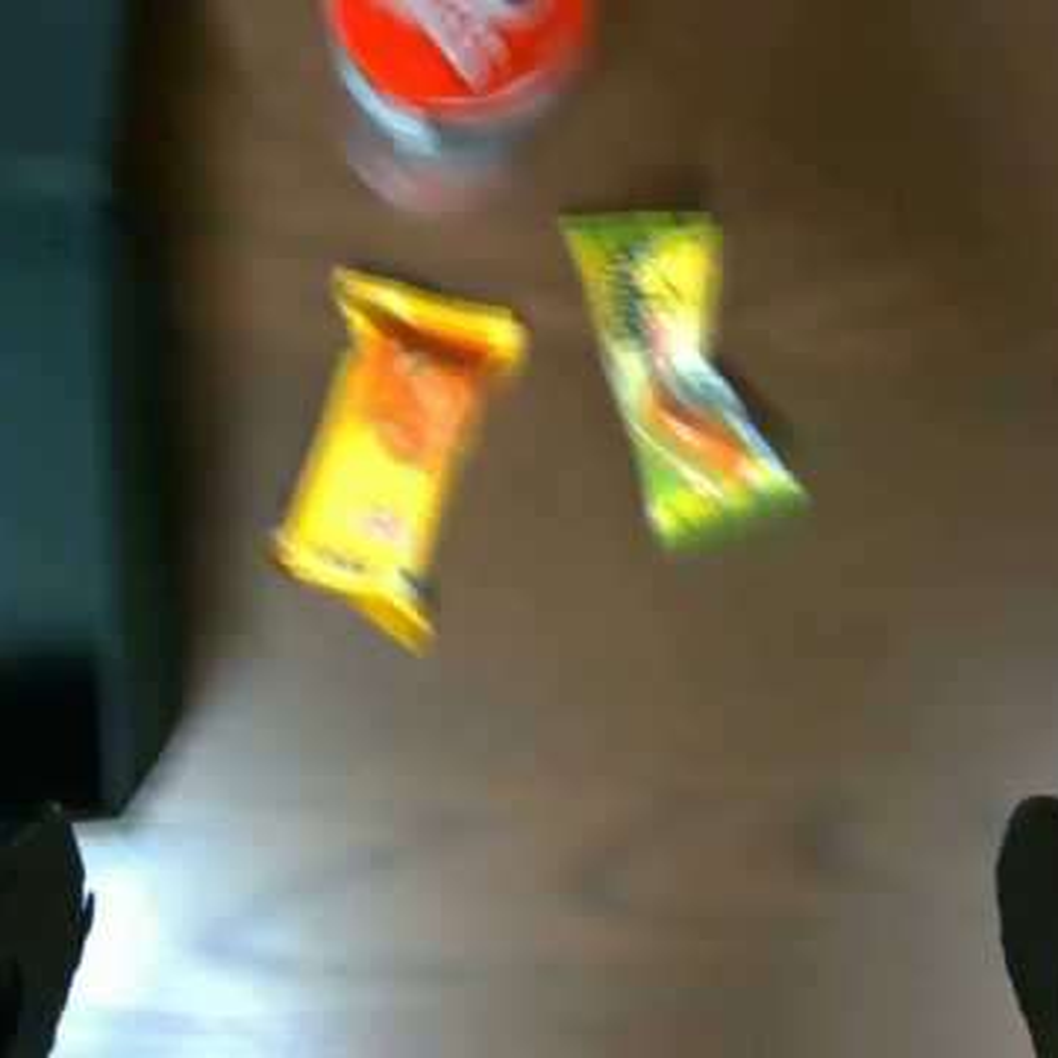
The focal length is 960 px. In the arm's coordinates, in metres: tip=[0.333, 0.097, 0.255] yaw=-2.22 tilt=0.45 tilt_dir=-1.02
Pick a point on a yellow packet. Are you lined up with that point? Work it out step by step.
Yellow packet: at (433, 354)
Going straight down, the gripper lands at: (409, 614)
Offset right in the image: about 0.007 m
Offset up in the image: about 0.091 m
Image right, in the arm's axes = (cos(yaw), sin(yaw)) = (cos(-2.22), sin(-2.22)) = (-0.605, -0.797)
Image up, in the arm's axes = (-sin(yaw), cos(yaw)) = (0.797, -0.605)
Move = offset right * image right + offset up * image up = 0.007 * (-0.605, -0.797) + 0.091 * (0.797, -0.605) = (0.068, -0.061) m
New position = tip + move = (0.333, 0.097) + (0.068, -0.061) = (0.401, 0.036) m
Distance to move = sqrt(0.068^2 + (-0.061)^2) = 0.091 m
Lined up (within 0.02 m)? 0.091 >= 0.02, so no
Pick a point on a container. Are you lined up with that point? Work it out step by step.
Container: at (459, 69)
Going straight down, the gripper lands at: (409, 614)
Offset right in the image: about 0.008 m
Offset up in the image: about 0.154 m
Image right, in the arm's axes = (cos(yaw), sin(yaw)) = (cos(-2.22), sin(-2.22)) = (-0.605, -0.797)
Image up, in the arm's axes = (-sin(yaw), cos(yaw)) = (0.797, -0.605)
Move = offset right * image right + offset up * image up = 0.008 * (-0.605, -0.797) + 0.154 * (0.797, -0.605) = (0.118, -0.100) m
New position = tip + move = (0.333, 0.097) + (0.118, -0.100) = (0.451, -0.003) m
Distance to move = sqrt(0.118^2 + (-0.100)^2) = 0.155 m
Lined up (within 0.02 m)? 0.155 >= 0.02, so no
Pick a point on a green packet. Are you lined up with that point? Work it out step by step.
Green packet: at (715, 474)
Going straight down, the gripper lands at: (409, 614)
Offset right in the image: about 0.109 m
Offset up in the image: about 0.051 m
Image right, in the arm's axes = (cos(yaw), sin(yaw)) = (cos(-2.22), sin(-2.22)) = (-0.605, -0.797)
Image up, in the arm's axes = (-sin(yaw), cos(yaw)) = (0.797, -0.605)
Move = offset right * image right + offset up * image up = 0.109 * (-0.605, -0.797) + 0.051 * (0.797, -0.605) = (-0.025, -0.118) m
New position = tip + move = (0.333, 0.097) + (-0.025, -0.118) = (0.308, -0.021) m
Distance to move = sqrt((-0.025)^2 + (-0.118)^2) = 0.121 m
Lined up (within 0.02 m)? 0.121 >= 0.02, so no
